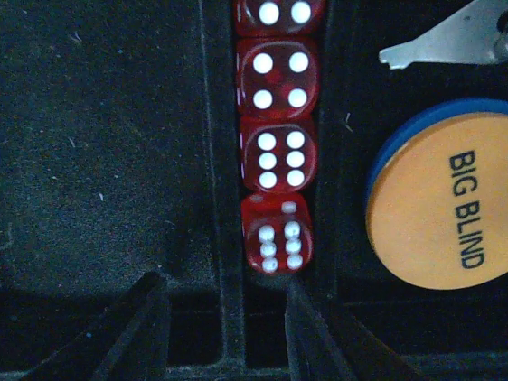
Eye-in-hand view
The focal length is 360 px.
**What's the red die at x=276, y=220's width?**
1.6 cm

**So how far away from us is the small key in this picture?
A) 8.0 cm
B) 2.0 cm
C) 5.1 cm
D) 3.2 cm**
A)

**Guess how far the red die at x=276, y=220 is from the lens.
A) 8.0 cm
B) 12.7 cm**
A)

